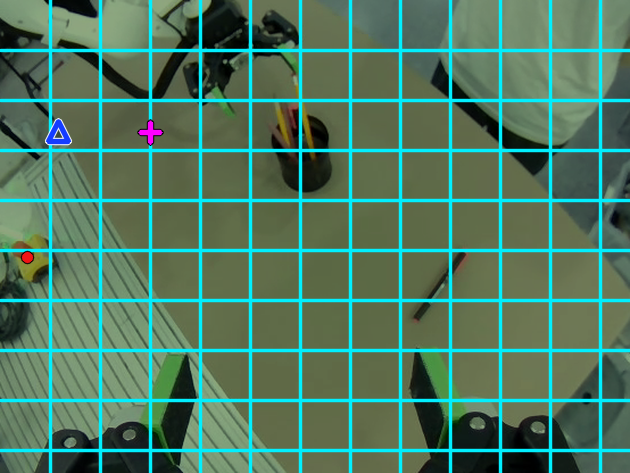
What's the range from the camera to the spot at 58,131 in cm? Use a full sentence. The estimated depth of the spot at 58,131 from the camera is 189.6 cm.
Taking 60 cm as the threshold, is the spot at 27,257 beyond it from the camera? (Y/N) Y.
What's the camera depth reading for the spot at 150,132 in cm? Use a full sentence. Along the camera's viewing axis, the spot at 150,132 is 72.1 cm out.
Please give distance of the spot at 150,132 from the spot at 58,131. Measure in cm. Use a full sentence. In the real scene, the spot at 150,132 and the spot at 58,131 are separated by 164.1 cm, point to point.
